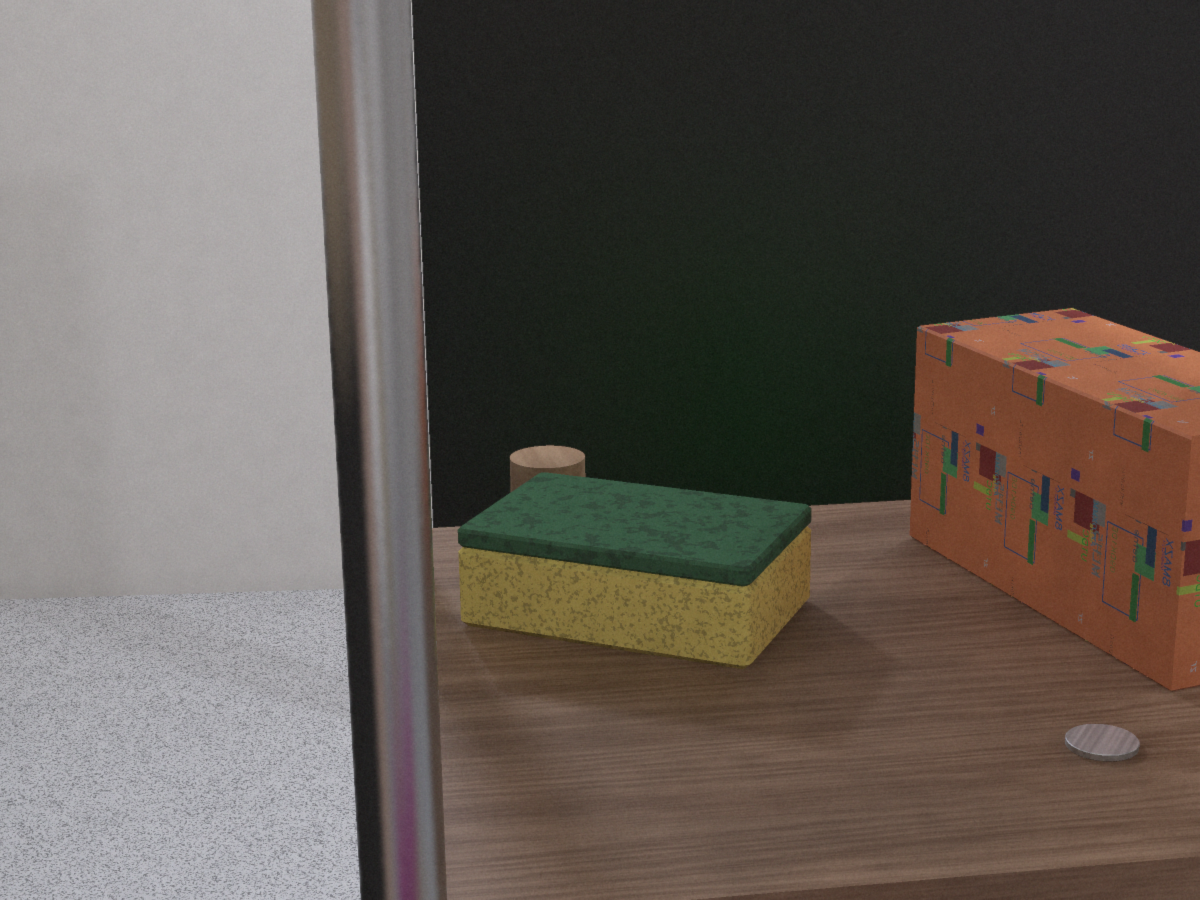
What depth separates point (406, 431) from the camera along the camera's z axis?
0.394 meters

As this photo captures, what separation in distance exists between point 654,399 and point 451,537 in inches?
23.81

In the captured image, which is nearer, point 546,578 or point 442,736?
point 442,736

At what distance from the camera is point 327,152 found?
379mm

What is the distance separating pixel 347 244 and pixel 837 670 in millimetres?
243

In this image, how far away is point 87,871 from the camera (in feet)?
9.024

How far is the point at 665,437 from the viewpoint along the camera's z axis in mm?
1283

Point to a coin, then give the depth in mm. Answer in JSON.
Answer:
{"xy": [1102, 742], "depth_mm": 515}

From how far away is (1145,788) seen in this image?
49.4cm

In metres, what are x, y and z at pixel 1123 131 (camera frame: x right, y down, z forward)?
(0.330, -0.201, 1.228)

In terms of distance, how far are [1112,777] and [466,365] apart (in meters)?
0.809

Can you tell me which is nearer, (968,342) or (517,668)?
(517,668)

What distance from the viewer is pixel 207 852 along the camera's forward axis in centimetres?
279.8

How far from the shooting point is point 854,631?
59.5 cm

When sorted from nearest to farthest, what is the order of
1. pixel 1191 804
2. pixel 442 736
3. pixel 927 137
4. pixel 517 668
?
pixel 1191 804, pixel 442 736, pixel 517 668, pixel 927 137

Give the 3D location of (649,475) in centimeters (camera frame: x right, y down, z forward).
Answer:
(3.3, 1.7, 129.1)

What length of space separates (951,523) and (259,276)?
3.063 m

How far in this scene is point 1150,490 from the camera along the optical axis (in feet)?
1.791
